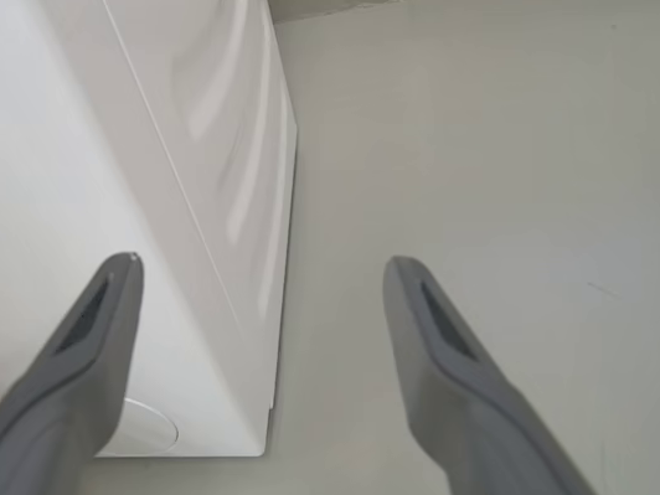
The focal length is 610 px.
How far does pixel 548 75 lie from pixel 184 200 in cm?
58.1

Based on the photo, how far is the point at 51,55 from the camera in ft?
0.695

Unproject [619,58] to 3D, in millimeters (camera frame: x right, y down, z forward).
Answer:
(349, -229, 755)

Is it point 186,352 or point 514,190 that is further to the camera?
point 514,190

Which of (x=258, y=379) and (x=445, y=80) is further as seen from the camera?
(x=445, y=80)

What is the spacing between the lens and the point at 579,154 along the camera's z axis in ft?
2.147

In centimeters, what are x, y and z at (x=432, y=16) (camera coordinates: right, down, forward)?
(15.6, -34.7, 90.3)

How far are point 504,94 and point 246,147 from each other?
39.9 cm

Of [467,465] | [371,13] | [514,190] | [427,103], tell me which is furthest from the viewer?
[371,13]

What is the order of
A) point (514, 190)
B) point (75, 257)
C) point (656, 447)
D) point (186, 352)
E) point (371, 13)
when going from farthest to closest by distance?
point (371, 13) > point (514, 190) > point (656, 447) > point (186, 352) > point (75, 257)

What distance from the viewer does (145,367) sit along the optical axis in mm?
364

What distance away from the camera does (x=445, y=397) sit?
0.081 meters

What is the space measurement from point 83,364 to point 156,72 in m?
0.255

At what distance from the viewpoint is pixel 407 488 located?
452mm

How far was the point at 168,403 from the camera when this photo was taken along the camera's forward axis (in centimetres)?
39.9

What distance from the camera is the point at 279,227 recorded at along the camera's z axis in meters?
0.583

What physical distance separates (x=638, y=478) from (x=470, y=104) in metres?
0.446

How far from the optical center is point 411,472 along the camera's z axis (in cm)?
46.0

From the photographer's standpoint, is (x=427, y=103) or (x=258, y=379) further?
(x=427, y=103)

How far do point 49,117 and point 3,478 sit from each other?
203 millimetres

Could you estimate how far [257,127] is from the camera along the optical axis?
52.1 centimetres

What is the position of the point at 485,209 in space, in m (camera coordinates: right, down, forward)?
(0.152, -0.039, 0.622)

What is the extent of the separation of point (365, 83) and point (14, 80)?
638 millimetres
